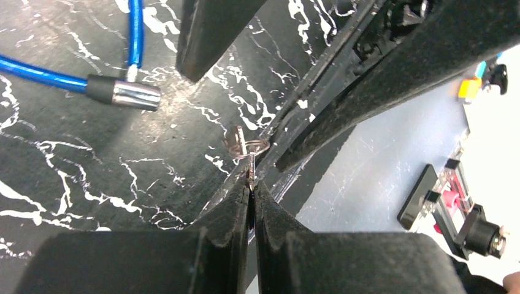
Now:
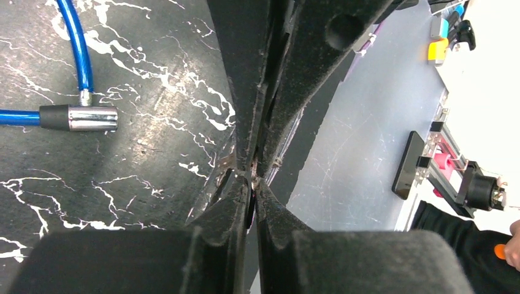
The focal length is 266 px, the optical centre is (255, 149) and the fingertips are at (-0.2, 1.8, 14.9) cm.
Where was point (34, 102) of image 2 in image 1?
[82, 69]
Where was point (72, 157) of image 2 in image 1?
[107, 129]
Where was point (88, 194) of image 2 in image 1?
[114, 169]
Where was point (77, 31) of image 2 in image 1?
[138, 6]
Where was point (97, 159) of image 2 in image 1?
[129, 136]
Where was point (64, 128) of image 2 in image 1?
[106, 100]
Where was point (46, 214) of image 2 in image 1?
[71, 181]
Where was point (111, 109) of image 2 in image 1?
[155, 90]
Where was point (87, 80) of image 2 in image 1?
[137, 56]
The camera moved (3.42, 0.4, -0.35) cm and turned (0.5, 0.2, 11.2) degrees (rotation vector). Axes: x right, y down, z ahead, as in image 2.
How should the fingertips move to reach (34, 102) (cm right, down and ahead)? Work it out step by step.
Same point in image 1: (82, 69)
Lens distortion: small
Corrected for the turn = (82, 69) rotated by (-0.5, -0.2, -11.2) degrees = (69, 107)
Shift in x = 69 − 34 = 35 px
Pixels from centre = 69 − 255 = -186 px
Depth = (focal length × move right − pixels from centre × move ahead) ÷ shift = (266 × 3.42 − (-186) × (-0.35)) ÷ 35 = (909.72 − 65.1) ÷ 35 = 844.62 ÷ 35 = 24.1 cm
Right of the camera ≈ -20.4 cm
Down from the camera ≈ -4.3 cm
Offset = (right, down, depth) − fingertips = (-20.4, -4.3, 24.1) − (-0.2, 1.8, 14.9) = (-20.2, -6.1, 9.2) cm
Between the fingers? no
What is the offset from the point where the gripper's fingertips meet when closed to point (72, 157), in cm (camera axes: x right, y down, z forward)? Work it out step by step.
Same point in image 1: (107, 129)
Lens distortion: small
Corrected for the turn = (107, 129) rotated by (-0.5, -0.2, -11.2) degrees = (105, 161)
Shift in x = 105 − 72 = 33 px
Pixels from centre = 105 − 255 = -150 px
Depth = (focal length × move right − pixels from centre × move ahead) ÷ shift = (266 × 3.42 − (-150) × (-0.35)) ÷ 33 = (909.72 − 52.5) ÷ 33 = 857.22 ÷ 33 = 26.0 cm
Right of the camera ≈ -18.1 cm
Down from the camera ≈ 0.7 cm
Offset = (right, down, depth) − fingertips = (-18.1, 0.7, 26.0) − (-0.2, 1.8, 14.9) = (-17.9, -1.1, 11.1) cm
Between the fingers? no
